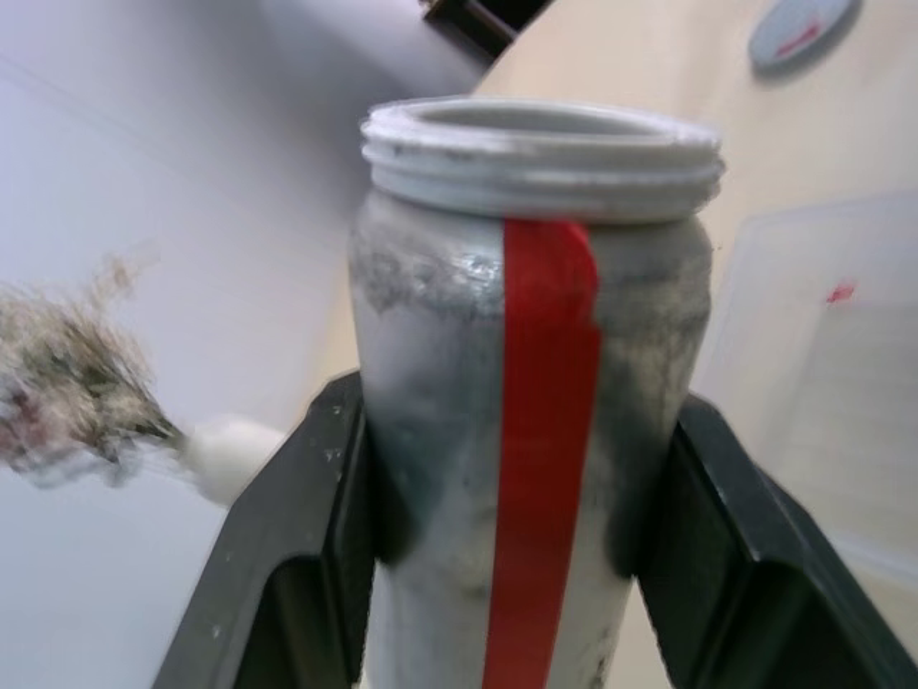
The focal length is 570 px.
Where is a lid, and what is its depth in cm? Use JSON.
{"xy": [482, 157], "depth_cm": 5.6}
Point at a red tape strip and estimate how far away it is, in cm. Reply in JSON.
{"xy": [552, 340], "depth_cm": 5.8}
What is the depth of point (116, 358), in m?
0.374
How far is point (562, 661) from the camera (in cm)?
8.1
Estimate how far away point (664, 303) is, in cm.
6.0
